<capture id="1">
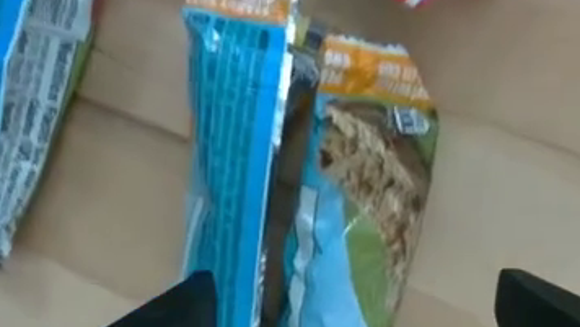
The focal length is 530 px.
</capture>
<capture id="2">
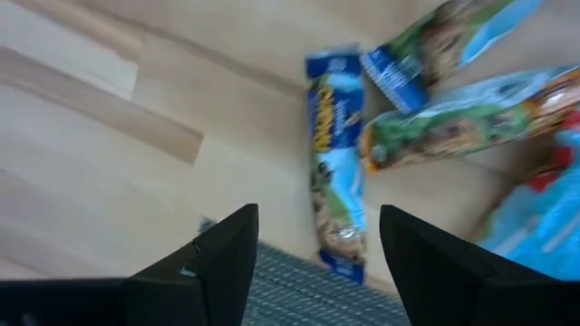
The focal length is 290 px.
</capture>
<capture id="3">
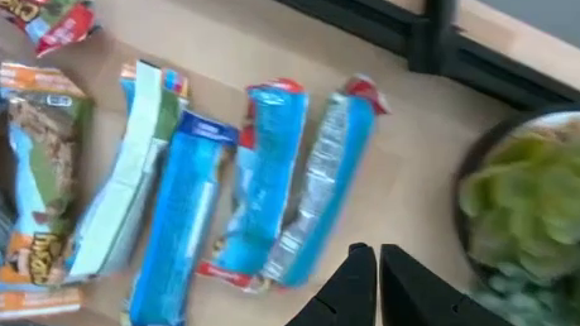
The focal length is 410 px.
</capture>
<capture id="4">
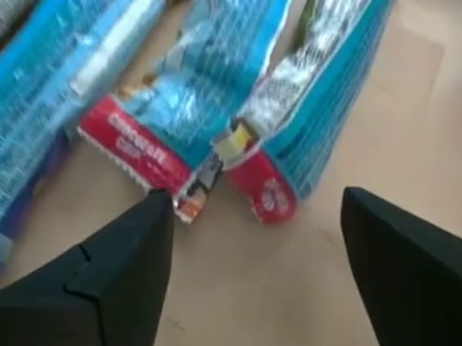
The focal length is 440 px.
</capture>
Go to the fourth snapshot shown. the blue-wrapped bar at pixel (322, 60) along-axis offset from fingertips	2.7 cm
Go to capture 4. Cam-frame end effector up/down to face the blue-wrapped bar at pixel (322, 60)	up
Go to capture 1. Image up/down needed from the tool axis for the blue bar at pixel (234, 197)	up
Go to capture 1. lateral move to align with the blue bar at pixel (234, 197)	left by 3.1 cm
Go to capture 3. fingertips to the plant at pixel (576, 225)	11.3 cm
